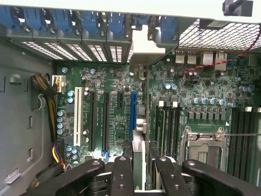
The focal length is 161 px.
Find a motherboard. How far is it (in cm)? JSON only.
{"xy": [122, 106], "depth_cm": 24.0}
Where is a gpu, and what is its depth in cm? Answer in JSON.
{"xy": [139, 163], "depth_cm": 12.7}
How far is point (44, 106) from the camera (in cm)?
20.1
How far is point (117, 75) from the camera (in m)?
0.241
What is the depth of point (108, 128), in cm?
24.4
